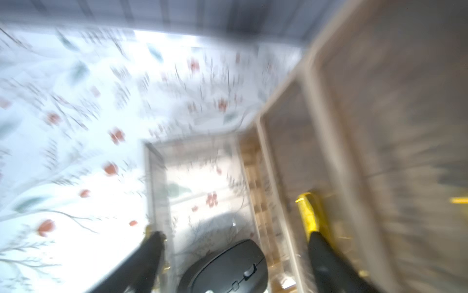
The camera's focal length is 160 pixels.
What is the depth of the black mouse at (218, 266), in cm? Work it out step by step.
True span ~ 8.4 cm
Edge pixels: (190, 266), (267, 266)
Span in the image = 267 - 190 = 77 px
Distance from the camera = focal length * true span / span in the image = 160 * 8.4 / 77 = 17.5 cm
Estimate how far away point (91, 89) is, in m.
0.21
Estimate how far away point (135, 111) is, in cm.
21.9
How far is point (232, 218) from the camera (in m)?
0.22
